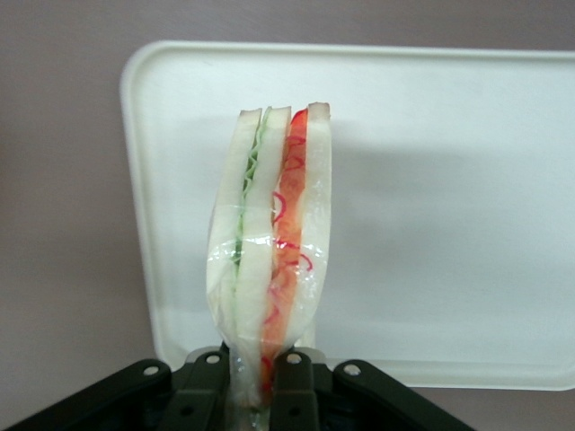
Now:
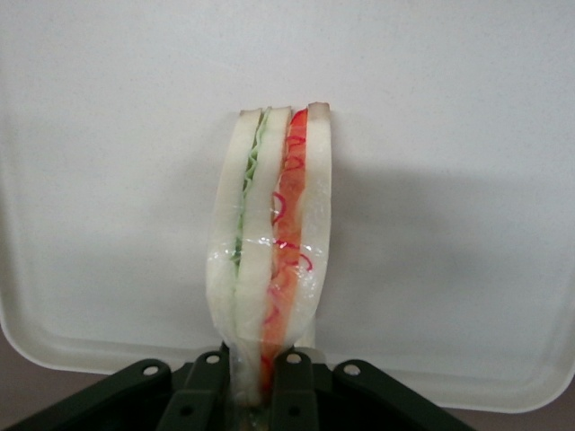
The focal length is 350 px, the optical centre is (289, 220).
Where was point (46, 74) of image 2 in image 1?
[196, 160]
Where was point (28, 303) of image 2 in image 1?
[171, 330]
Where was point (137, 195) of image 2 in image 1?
hidden
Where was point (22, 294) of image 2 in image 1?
[168, 323]
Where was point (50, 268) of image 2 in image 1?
[190, 302]
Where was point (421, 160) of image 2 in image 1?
[485, 204]
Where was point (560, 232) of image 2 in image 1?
out of view
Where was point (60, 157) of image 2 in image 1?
[203, 219]
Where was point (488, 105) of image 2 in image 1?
[536, 161]
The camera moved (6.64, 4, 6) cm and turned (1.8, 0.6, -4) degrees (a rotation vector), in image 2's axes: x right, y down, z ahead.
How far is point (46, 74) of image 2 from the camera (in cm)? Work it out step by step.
Match in image 1: (196, 160)
Lens distortion: small
Without the rotation = (196, 160) rotated by (-1.8, -0.6, 4) degrees = (197, 165)
Disparity in x = 197 - 46 = 151 px
Pixels from centre = 197 - 289 = -92 px
Depth = (focal length · move right - pixels from centre · move ahead) / disparity = (350 · 6.64 - (-92) · 6) / 151 = (2324 - (-552)) / 151 = 2876 / 151 = 19.0 cm
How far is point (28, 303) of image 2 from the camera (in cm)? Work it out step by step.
Match in image 1: (171, 330)
Lens distortion: small
Without the rotation = (171, 330) rotated by (-1.8, -0.6, 4) degrees = (158, 334)
Disparity in x = 158 - 28 = 130 px
Pixels from centre = 158 - 289 = -131 px
Depth = (focal length · move right - pixels from centre · move ahead) / disparity = (350 · 6.64 - (-131) · 6) / 130 = (2324 - (-786)) / 130 = 3110 / 130 = 23.9 cm
